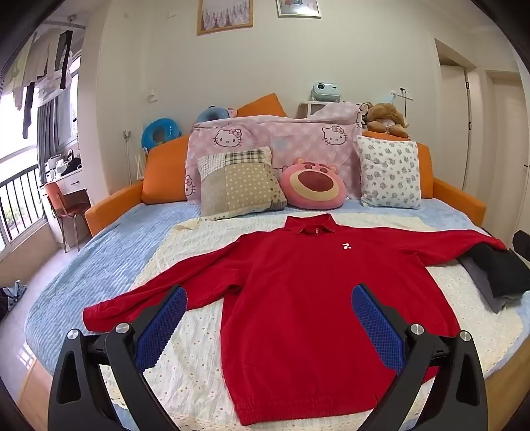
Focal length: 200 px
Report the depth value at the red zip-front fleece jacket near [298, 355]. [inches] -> Somewhere near 12.4in.
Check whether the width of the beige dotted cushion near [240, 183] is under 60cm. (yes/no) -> yes
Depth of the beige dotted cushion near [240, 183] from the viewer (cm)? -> I'd estimate 90.3cm.
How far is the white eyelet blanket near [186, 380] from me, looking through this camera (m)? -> 0.282m, roughly.
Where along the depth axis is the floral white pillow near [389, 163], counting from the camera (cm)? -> Roughly 91.4cm from the viewpoint.
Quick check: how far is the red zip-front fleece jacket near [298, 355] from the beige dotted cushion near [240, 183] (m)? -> It comes to 0.754m.
